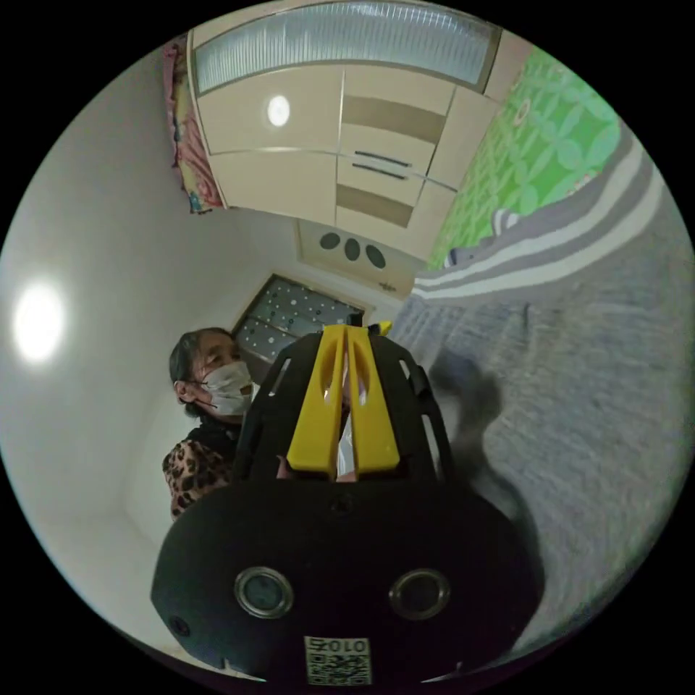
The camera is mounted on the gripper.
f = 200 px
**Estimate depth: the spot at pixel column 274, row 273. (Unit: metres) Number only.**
3.0

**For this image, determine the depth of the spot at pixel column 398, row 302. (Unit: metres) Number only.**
2.9

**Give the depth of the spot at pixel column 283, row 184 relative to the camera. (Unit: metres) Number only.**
1.0

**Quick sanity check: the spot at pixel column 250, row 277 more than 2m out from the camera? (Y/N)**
Y

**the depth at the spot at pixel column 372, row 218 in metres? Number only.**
1.0

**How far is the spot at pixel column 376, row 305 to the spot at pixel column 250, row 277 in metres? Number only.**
2.0

